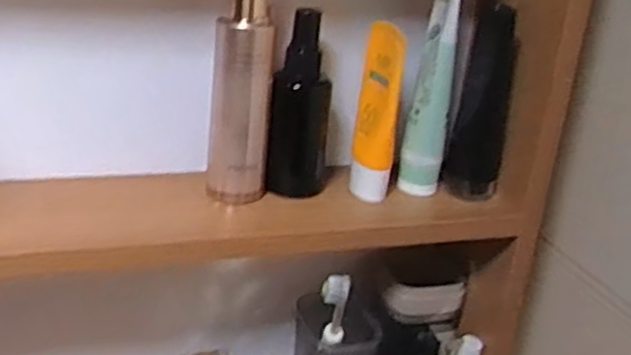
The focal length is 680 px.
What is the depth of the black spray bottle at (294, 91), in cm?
48.3
